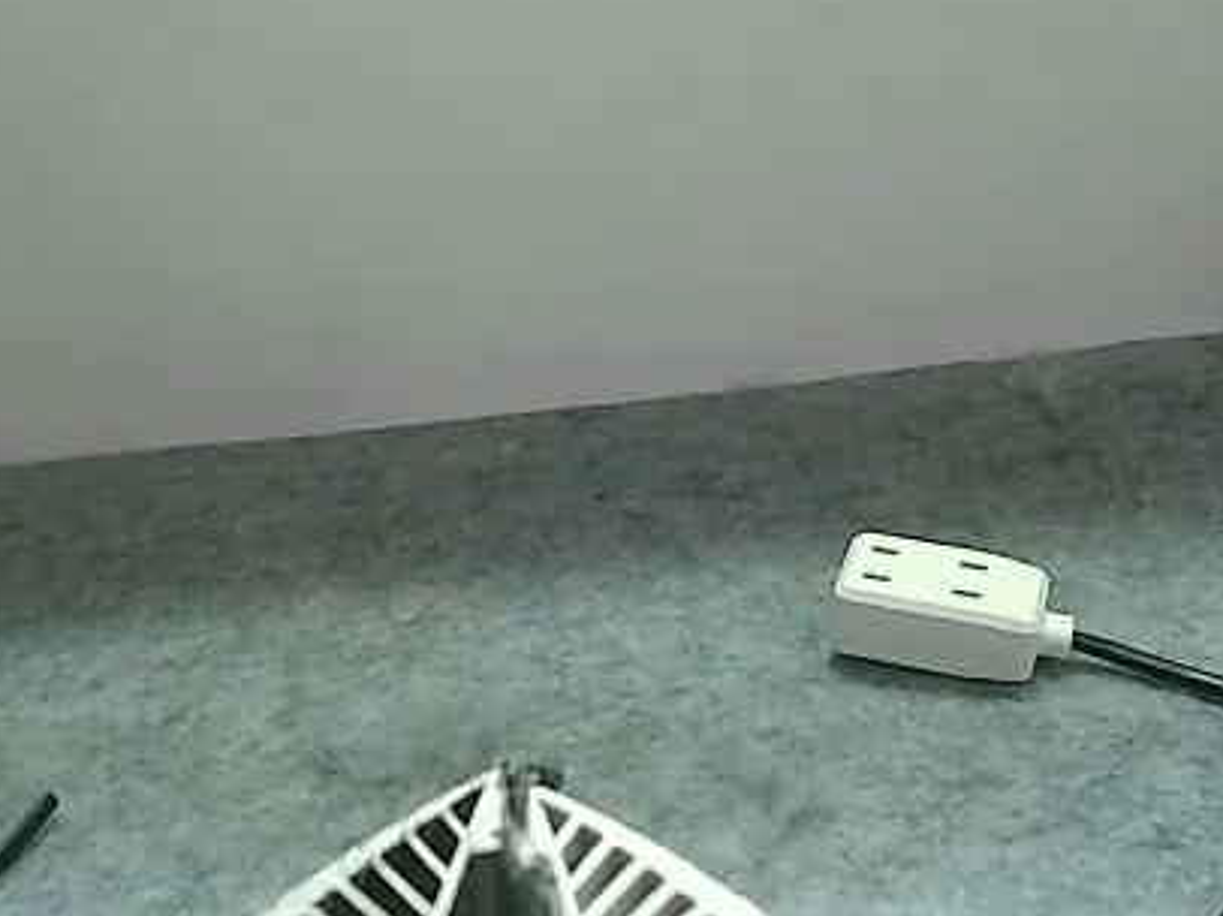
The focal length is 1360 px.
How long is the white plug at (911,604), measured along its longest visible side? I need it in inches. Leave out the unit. 2.3
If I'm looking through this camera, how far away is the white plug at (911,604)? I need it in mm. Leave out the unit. 325
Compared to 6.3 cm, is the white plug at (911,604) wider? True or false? false
